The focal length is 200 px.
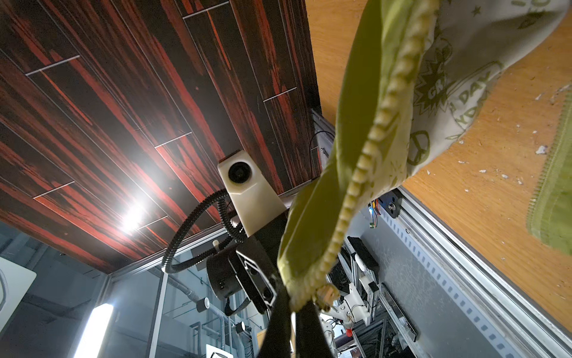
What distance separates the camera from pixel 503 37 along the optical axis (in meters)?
0.15

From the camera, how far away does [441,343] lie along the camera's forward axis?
0.44 metres

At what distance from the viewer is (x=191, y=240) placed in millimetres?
796

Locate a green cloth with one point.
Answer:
(371, 132)

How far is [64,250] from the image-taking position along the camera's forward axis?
0.66m

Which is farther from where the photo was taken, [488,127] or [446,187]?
[446,187]

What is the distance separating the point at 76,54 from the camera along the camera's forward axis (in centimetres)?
42.2

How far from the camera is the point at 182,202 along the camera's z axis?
702 mm

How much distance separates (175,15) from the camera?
17.39 inches

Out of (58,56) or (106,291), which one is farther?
(106,291)

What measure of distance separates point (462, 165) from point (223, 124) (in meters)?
0.57

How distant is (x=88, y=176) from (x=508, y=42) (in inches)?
32.95

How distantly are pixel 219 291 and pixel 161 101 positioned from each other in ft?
1.60

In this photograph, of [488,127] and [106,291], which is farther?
[106,291]

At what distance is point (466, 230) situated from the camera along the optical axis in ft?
0.88

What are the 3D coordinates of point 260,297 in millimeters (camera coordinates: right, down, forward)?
(-31, 110, 195)

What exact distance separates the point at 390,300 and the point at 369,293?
17.8 cm

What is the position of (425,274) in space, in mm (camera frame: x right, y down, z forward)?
(262, 180, 393)
